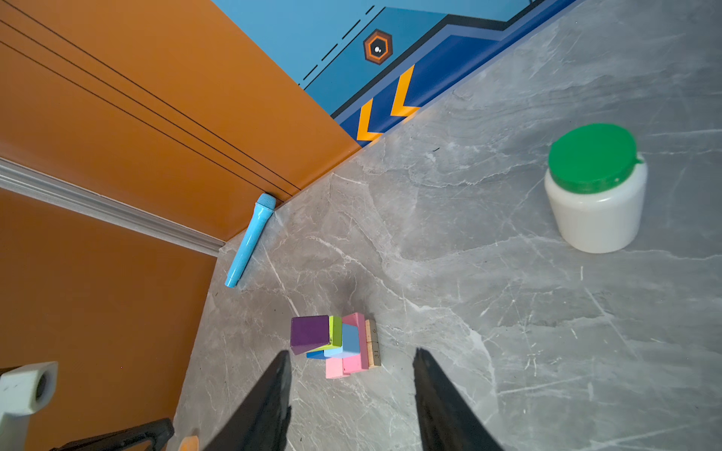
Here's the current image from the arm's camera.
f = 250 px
Question: Does the green cap at pixel (x=595, y=187) have to shift right or left so it's in the horizontal middle of the photo?
Answer: left

Question: Taking the green cap at pixel (x=595, y=187) as the fixed target, in which direction, right or left, must the lime-green bar at pixel (x=335, y=332) travel within the frame?
Answer: right

Question: Destination is the lime-green bar at pixel (x=335, y=332). Moving the green cap at pixel (x=595, y=187) there: closer to the camera or farther from the camera?
Answer: farther

Question: The green cap at pixel (x=595, y=187) won't move. To reach it, does the lime-green bar at pixel (x=335, y=332) go up or down in the image?
Answer: up

